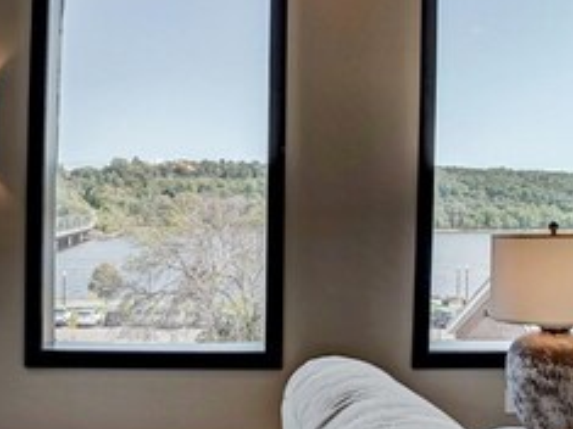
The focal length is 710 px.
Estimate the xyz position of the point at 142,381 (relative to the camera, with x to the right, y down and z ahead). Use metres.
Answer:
(-0.69, 0.80, 3.46)

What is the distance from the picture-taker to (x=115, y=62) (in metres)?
3.59

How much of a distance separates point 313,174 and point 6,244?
1.52 meters

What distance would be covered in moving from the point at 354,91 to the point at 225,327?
133cm

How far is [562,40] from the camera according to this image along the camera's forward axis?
3.74m

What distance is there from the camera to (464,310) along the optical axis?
3.61 m

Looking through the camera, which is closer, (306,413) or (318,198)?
(306,413)

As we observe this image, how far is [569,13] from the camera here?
3.74m

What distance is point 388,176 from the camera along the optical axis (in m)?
3.47

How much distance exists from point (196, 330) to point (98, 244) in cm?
65

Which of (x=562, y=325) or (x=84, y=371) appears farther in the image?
(x=84, y=371)

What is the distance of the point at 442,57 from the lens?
3.62m

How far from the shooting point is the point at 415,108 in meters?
3.48

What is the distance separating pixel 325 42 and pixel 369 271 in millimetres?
1135

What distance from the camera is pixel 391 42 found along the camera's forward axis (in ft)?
11.4

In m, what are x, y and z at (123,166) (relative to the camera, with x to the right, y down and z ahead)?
(-0.82, -0.24, 3.59)

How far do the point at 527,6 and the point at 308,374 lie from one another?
2.86m

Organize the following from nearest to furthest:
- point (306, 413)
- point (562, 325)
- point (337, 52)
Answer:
1. point (306, 413)
2. point (562, 325)
3. point (337, 52)

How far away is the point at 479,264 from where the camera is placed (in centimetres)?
363

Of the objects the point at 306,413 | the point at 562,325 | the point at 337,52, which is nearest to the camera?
the point at 306,413

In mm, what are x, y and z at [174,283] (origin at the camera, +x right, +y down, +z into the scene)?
(-562, 346, 3580)

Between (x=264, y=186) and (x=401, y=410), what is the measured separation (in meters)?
2.44

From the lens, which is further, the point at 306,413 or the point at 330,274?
the point at 330,274
